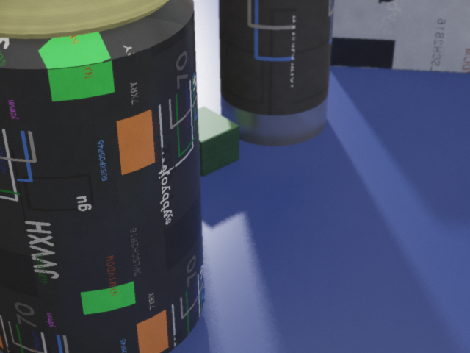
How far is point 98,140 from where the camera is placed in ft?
0.62

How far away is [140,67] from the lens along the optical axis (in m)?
0.19

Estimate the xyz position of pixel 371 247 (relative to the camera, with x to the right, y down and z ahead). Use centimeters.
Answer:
(4.9, 2.5, 28.8)

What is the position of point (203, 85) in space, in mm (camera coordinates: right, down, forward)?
(-15, -44, 392)

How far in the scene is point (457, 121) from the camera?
362 millimetres

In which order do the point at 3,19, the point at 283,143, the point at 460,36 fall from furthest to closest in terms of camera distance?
the point at 460,36, the point at 283,143, the point at 3,19

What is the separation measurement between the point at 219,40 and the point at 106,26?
6.43 inches

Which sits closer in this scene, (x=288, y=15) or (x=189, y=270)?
(x=189, y=270)

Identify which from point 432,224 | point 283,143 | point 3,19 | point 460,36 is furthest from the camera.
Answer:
point 460,36

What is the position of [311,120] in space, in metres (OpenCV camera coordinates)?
(0.033, -0.024, 0.345)

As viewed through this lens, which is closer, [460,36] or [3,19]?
[3,19]

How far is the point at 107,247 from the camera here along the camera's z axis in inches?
8.13

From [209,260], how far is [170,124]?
0.302ft

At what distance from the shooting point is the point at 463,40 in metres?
0.39

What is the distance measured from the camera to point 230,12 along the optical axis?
321mm

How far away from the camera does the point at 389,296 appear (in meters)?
0.27

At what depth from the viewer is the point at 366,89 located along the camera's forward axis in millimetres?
388

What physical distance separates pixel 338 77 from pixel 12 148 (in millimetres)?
237

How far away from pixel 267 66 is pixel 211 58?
9.7 cm

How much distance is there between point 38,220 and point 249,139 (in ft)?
0.52

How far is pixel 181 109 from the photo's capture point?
20.4 cm

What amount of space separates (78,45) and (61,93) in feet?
0.04
